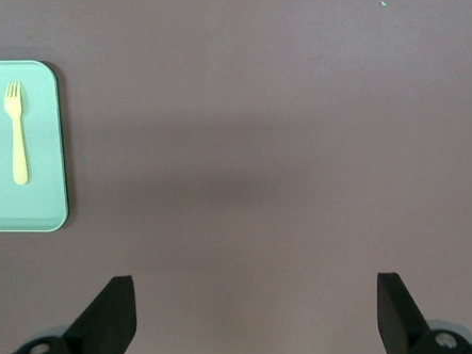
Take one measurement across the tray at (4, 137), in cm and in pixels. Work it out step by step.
Physical size ~ 26.8 cm
Endpoints: (4, 61), (4, 230)
Apparent size = 230 - 61 = 169 px
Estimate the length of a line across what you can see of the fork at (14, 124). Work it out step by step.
Physical size ~ 15.5 cm
Endpoints: (11, 82), (20, 183)
Apparent size = sqrt((20 - 11)**2 + (183 - 82)**2) = 101 px
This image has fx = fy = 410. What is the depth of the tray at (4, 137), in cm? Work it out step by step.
Depth = focal length * physical size / apparent size = 410 * 26.8 / 169 = 65.0 cm
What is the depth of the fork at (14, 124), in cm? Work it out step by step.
Depth = focal length * physical size / apparent size = 410 * 15.5 / 101 = 62.9 cm
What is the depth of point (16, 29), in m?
0.601
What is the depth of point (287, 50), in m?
0.591
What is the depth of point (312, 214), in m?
0.630
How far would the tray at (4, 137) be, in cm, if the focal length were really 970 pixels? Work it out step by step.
Depth = focal length * physical size / apparent size = 970 * 26.8 / 169 = 153.8 cm
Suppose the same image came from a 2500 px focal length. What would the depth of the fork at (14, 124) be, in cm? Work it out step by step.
Depth = focal length * physical size / apparent size = 2500 * 15.5 / 101 = 383.7 cm
